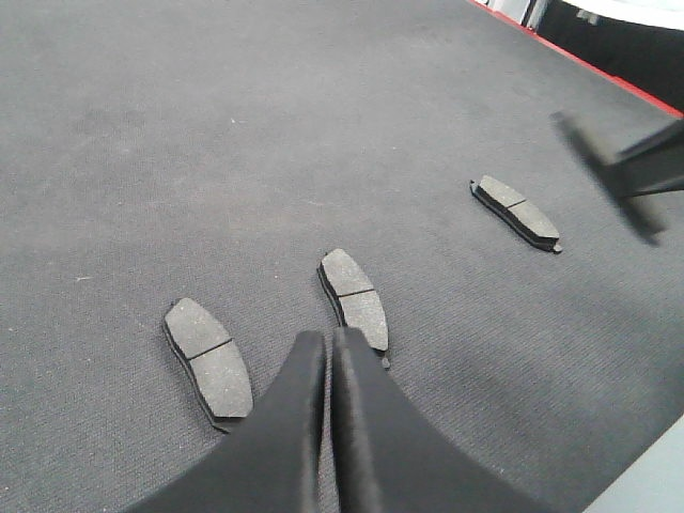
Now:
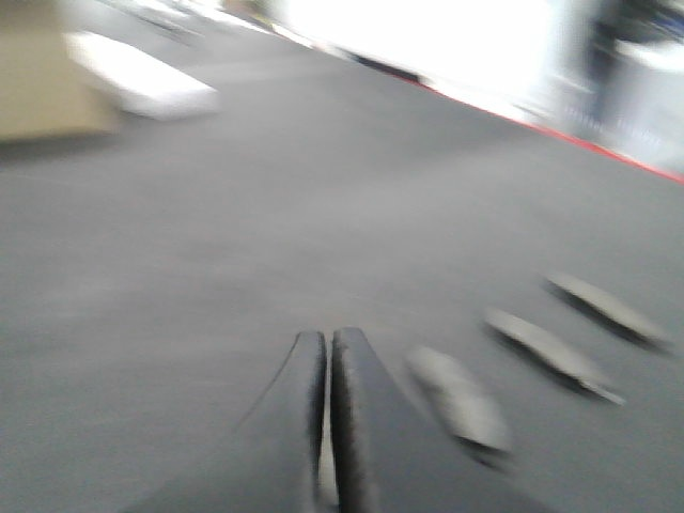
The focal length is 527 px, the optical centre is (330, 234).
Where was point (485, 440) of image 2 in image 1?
[383, 348]
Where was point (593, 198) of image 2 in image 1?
[526, 91]
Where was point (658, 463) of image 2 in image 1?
[546, 371]
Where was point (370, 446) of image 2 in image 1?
on the gripper
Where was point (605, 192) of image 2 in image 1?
[539, 85]
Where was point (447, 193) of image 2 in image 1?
[378, 74]
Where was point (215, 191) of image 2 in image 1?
[110, 48]
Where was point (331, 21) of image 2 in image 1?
out of view
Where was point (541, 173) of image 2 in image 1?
[478, 58]
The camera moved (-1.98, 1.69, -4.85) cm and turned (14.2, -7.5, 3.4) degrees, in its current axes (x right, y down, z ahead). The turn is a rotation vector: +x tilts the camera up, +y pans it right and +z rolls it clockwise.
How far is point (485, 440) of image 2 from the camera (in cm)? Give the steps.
Match in image 1: (383, 348)
Lens distortion: small
Without the rotation = (383, 348) rotated by (-14.2, 7.5, -3.4) degrees = (474, 495)
Disparity in y = 495 − 440 = 55 px
Pixels from centre = 495 − 234 = 261 px
Depth = (focal length × move down − pixels from centre × move ahead) ÷ disparity = (527 × 1.69 − 261 × (-4.85)) ÷ 55 = (890.63 − (-1265.85)) ÷ 55 = 2156.48 ÷ 55 = 39.2 cm
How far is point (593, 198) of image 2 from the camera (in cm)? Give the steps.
Match in image 1: (526, 91)
Lens distortion: small
Without the rotation = (526, 91) rotated by (-14.2, 7.5, -3.4) degrees = (594, 207)
Disparity in y = 207 − 198 = 9 px, too small to triangulate
Depth by eye ≈ 78.8 cm
